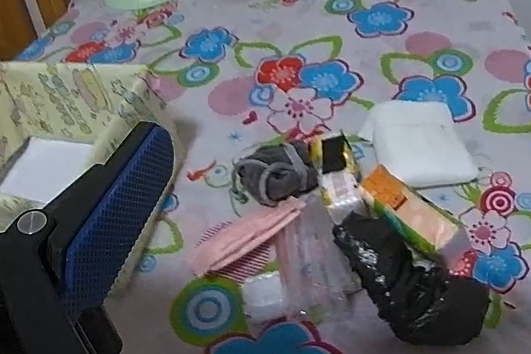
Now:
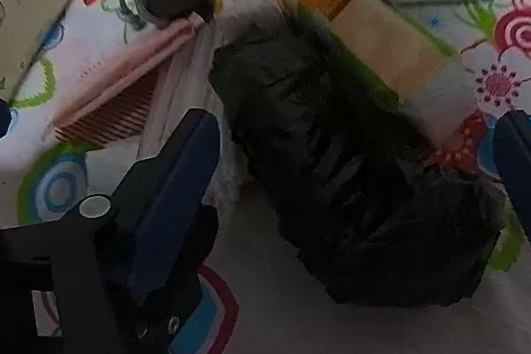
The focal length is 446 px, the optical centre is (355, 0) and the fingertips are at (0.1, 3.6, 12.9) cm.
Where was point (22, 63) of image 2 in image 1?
[150, 222]
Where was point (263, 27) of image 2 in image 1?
[358, 213]
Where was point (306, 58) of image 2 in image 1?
[387, 231]
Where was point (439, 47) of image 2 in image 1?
[447, 214]
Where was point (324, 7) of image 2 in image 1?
[391, 203]
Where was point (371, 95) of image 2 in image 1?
[420, 246]
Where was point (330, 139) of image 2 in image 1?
[402, 268]
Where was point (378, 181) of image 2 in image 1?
[428, 285]
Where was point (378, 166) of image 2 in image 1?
[427, 278]
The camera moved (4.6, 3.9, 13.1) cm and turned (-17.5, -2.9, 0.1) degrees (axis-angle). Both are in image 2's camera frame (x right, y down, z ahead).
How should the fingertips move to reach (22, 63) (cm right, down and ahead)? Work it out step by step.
In image 1: (150, 222)
Lens distortion: too large to triangulate
Depth by eye ≈ 19.3 cm
Right of the camera ≈ -18.3 cm
Down from the camera ≈ 3.5 cm
From the fingertips = (right, down, depth) - fingertips = (-18.3, 3.5, 19.3) - (0.1, 3.6, 12.9) = (-18.4, -0.1, 6.4) cm
Would closing now pinch that exact spot? no
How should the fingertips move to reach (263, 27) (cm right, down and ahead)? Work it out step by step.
In image 1: (358, 213)
Lens distortion: large, but it has little effect on this depth
Corrected for the turn = (358, 213) rotated by (17.5, 2.9, -0.1) degrees = (380, 63)
Parallax in x = 380 - 263 = 117 px
Pixels from centre = 380 - 355 = 25 px
Depth = (focal length × move right - pixels from centre × move ahead) / parallax = (446 × 4.6 - 25 × 13.1) / 117 = (2051.6 - 327.5) / 117 = 1724.1 / 117 = 14.7 cm
Right of the camera = (x - centre x) × depth / focal length = (263 - 355) × 14.7 / 446 = -3.0 cm
Down from the camera = (y - centre y) × depth / focal length = (27 - 0) × 14.7 / 446 = 0.9 cm
From the fingertips = (right, down, depth) - fingertips = (-3.0, 0.9, 14.7) - (0.1, 3.6, 12.9) = (-3.1, -2.7, 1.8) cm
Would closing now pinch that exact spot? no
